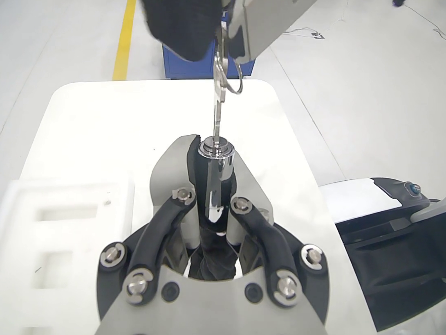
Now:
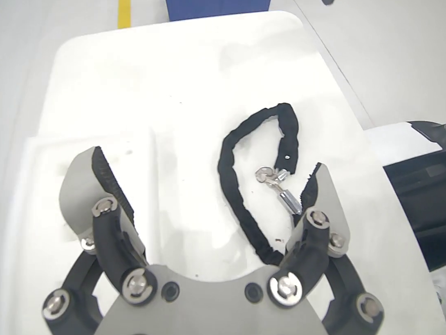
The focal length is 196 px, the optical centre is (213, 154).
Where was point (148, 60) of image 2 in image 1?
[137, 113]
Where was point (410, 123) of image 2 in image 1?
[373, 179]
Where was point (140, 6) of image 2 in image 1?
[138, 47]
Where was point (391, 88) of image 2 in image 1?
[360, 142]
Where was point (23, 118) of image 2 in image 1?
[5, 140]
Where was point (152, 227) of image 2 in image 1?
hidden
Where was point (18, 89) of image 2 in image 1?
[5, 110]
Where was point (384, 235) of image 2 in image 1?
[335, 296]
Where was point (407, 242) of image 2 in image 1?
[356, 303]
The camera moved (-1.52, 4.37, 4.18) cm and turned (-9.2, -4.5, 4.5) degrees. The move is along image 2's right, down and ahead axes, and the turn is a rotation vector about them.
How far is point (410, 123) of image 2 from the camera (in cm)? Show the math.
In image 1: (373, 179)
Lens distortion: too large to triangulate
Depth by eye ≈ 66.4 cm
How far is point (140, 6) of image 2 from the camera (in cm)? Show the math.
In image 1: (138, 47)
Lens distortion: too large to triangulate
Depth by eye ≈ 144.8 cm
